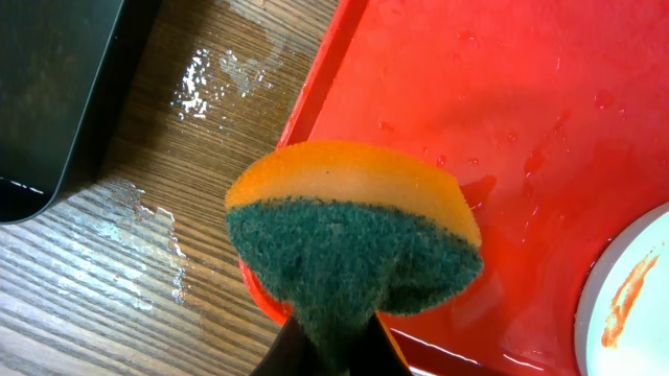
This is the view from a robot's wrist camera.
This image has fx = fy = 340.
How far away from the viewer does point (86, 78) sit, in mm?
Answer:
174 mm from the camera.
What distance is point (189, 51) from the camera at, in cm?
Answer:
18 cm from the camera.
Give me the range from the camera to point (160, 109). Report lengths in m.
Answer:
It's roughly 0.18 m from the lens.
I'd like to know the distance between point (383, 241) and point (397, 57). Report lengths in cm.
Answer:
15 cm or so.
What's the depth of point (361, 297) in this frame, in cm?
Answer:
Estimated at 7 cm.
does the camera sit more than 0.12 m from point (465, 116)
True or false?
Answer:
true
